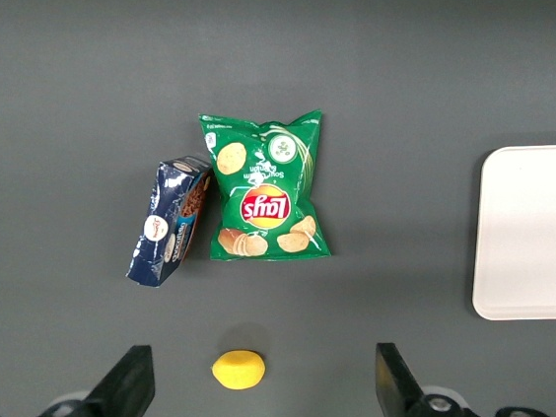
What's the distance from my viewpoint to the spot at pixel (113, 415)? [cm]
10.9 centimeters
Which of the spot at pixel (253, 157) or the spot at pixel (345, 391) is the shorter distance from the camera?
the spot at pixel (253, 157)
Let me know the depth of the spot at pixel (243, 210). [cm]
49.4 centimeters
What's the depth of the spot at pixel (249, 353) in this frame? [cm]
59.0 centimeters
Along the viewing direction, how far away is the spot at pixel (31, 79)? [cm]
52.7 centimeters
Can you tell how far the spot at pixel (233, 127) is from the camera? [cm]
48.5 centimeters
